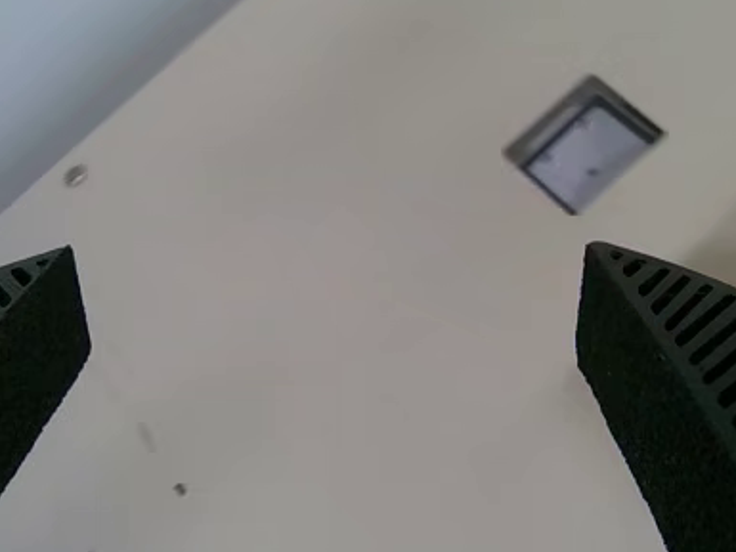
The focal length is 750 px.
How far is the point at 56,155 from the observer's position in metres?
0.517

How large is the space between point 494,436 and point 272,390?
12.0cm

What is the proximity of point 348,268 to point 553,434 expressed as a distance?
0.451 ft

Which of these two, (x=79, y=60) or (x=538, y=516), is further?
(x=79, y=60)

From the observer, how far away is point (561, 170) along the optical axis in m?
0.380

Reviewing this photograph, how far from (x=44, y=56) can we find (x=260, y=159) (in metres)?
0.151

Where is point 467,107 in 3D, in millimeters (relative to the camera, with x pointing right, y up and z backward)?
(54, 92, -404)

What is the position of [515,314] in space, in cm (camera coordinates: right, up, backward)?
(7.3, -1.9, -37.1)

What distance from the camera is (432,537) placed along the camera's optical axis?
35.6 cm

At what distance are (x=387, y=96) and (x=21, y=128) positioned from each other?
24.5 centimetres

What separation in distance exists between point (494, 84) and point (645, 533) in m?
0.237

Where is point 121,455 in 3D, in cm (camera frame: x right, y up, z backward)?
(-13.6, -9.9, -41.6)

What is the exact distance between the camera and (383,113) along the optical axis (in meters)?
0.423

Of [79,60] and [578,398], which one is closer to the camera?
[578,398]

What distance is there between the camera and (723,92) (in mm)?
367

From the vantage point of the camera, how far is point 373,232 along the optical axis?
0.408 metres

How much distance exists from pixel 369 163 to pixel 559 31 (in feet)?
0.413

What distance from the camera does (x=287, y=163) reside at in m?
0.437

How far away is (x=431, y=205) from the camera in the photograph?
400mm

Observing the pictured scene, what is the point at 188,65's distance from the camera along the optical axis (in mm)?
477
